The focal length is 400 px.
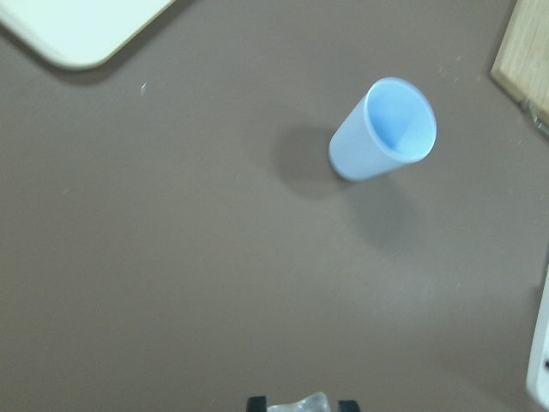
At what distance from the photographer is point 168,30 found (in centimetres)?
38.5

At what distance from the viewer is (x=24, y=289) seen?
28.5cm

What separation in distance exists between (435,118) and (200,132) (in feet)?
0.966

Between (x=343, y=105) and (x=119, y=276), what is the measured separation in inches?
11.39

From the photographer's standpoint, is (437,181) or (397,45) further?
(397,45)

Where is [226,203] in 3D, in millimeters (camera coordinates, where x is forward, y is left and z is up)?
(360, 43, 4)

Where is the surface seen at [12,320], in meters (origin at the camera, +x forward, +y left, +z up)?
(0.277, 0.183, -0.078)

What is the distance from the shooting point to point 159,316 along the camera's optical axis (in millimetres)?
314

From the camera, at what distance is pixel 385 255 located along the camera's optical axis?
0.409 metres

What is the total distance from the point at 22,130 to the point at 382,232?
1.106 ft

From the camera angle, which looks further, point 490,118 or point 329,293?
point 490,118

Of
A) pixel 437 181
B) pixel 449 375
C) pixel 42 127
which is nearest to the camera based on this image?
pixel 42 127

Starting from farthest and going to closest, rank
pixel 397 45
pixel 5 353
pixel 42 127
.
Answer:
pixel 397 45 → pixel 42 127 → pixel 5 353

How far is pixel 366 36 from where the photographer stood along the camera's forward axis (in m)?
0.484

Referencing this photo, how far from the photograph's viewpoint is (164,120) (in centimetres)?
35.9

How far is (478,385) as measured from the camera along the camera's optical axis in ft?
1.341

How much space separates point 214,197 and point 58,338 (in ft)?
0.526

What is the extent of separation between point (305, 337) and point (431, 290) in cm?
15.4

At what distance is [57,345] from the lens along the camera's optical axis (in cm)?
28.3

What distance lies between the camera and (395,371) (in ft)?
1.239

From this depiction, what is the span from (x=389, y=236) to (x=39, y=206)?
32.2 centimetres

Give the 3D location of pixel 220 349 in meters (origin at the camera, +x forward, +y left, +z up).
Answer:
(0.324, 0.044, -0.115)

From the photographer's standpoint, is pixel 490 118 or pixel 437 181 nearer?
pixel 437 181
